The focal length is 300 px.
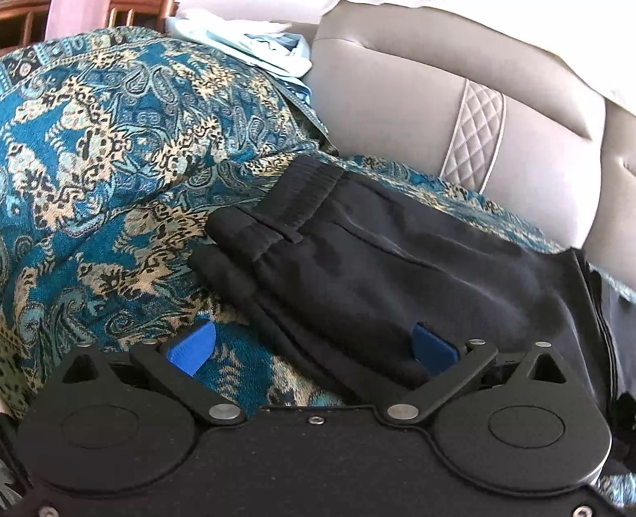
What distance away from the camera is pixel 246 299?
15.9cm

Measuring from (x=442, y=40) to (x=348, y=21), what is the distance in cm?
19.8

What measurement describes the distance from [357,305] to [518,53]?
0.628 meters

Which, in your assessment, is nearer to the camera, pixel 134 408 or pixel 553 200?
pixel 134 408

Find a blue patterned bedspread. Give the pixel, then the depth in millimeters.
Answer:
(93,156), 181 millimeters

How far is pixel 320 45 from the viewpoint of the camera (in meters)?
0.518

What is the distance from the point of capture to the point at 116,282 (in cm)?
16.2

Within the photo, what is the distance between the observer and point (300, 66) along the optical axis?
19.61 inches

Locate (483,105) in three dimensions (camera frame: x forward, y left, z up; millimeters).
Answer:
(437, -301, 274)

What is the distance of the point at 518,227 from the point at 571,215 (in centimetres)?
19.5

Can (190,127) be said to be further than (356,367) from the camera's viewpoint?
Yes

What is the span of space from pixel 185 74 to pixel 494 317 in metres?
0.397

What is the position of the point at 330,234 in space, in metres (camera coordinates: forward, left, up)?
(0.204, -0.008, 0.016)

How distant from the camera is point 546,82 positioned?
15.93 inches

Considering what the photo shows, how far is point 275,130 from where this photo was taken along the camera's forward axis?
42.5cm

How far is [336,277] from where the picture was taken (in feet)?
0.588

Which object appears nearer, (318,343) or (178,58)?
(318,343)

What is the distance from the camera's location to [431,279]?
19.6 cm
